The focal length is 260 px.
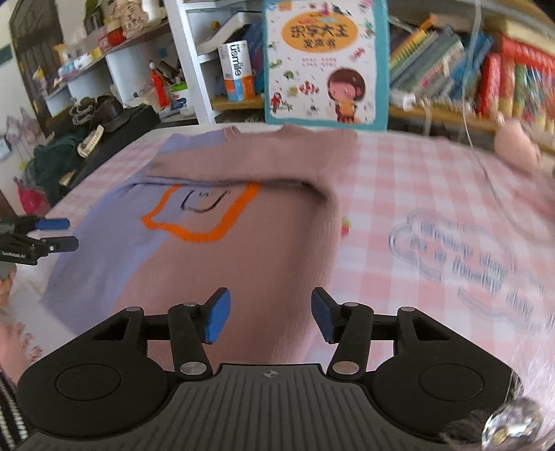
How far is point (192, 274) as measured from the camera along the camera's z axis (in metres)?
0.237

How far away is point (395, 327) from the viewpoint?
79mm

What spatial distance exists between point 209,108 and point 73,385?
2.070 ft

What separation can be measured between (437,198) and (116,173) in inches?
22.86

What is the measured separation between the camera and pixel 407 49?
350mm

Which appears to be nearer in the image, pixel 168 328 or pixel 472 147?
pixel 168 328

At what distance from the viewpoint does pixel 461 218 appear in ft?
0.775

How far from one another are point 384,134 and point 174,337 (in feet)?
1.512

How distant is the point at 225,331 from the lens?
0.623 feet

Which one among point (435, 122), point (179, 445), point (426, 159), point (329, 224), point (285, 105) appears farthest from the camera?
point (285, 105)

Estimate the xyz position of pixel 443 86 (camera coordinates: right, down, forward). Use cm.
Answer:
(35.0, -28.9, 36.9)

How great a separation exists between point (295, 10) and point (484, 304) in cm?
54.5

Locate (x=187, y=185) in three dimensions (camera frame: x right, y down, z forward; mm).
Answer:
(-118, -68, 363)

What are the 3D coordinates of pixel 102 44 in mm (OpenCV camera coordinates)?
(-567, -636, 570)

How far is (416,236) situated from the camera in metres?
0.233

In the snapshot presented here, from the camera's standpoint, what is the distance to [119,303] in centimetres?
21.5

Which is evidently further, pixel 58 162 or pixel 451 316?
pixel 58 162

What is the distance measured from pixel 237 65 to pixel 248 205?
38.0 centimetres

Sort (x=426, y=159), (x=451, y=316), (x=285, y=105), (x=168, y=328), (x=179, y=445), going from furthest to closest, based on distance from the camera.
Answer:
(x=285, y=105) → (x=426, y=159) → (x=451, y=316) → (x=168, y=328) → (x=179, y=445)

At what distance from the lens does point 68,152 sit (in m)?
0.549

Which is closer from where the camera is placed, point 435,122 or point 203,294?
point 203,294

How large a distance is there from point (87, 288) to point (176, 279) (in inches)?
4.67

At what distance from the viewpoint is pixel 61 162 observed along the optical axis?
1.703 feet
